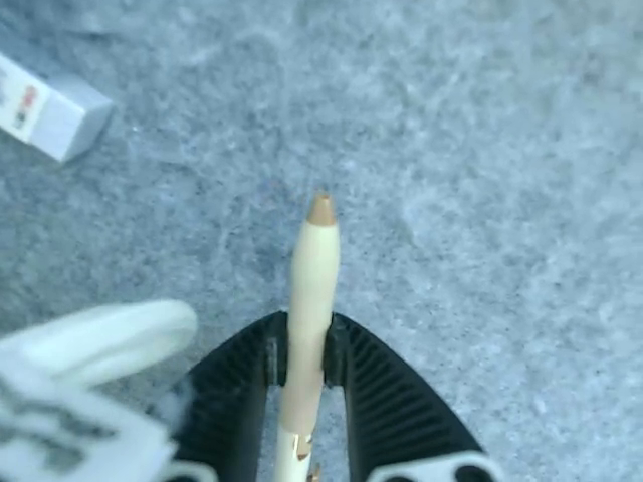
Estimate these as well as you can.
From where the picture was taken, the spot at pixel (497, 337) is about 0.148m away.
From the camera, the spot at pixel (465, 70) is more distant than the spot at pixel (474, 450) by 0.034m.
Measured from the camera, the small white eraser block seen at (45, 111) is 0.106m away.
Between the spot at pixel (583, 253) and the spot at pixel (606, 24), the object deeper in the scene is the spot at pixel (583, 253).
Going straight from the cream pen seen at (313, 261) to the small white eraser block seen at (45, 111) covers 0.072m.
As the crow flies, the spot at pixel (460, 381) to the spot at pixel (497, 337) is 0.021m.
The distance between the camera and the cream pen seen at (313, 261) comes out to 0.104m.
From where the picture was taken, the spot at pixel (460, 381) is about 0.156m away.
